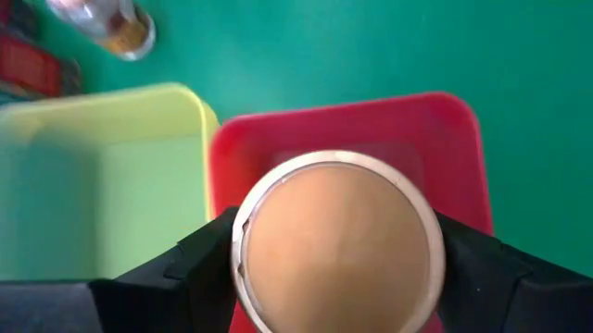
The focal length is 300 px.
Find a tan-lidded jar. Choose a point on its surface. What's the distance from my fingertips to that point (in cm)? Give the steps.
Where the fingertips would meet: pixel (327, 223), depth ≈ 11.0 cm
Tan-lidded jar: pixel (338, 250), depth ≈ 7.6 cm
Ahead = object depth - fingertip depth = 7.6 - 11.0 = -3.4 cm
Right of the fingertips ≈ 0.0 cm
Down from the fingertips ≈ 0.1 cm
Distance = √(ahead² + right² + down²) = √((-3.4)² + 0.0² + 0.1²) = 3.4 cm
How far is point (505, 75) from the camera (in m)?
0.20
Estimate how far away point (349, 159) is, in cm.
8.0
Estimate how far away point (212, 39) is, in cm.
22.7
